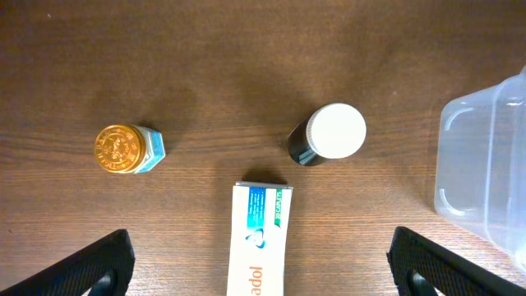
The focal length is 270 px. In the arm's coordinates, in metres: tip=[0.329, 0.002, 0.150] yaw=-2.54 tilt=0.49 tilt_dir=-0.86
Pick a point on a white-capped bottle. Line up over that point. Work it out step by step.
White-capped bottle: at (326, 134)
Spot straight below the gripper: (271, 193)
Offset right in the picture ≈ 0.032 m
Offset up in the picture ≈ 0.043 m
Picture right, in the arm's axes = (cos(yaw), sin(yaw)) = (cos(-2.54), sin(-2.54)) = (-0.824, -0.566)
Picture up, in the arm's axes = (-sin(yaw), cos(yaw)) = (0.566, -0.824)
Move = offset right × picture right + offset up × picture up = 0.032 × (-0.824, -0.566) + 0.043 × (0.566, -0.824) = (-0.002, -0.054) m
New position = tip + move = (0.329, 0.002) + (-0.002, -0.054) = (0.327, -0.052) m
Length of the move = √((-0.002)² + (-0.054)²) = 0.054 m
Already lined up (within 0.02 m)? 0.054 ≥ 0.02, so no
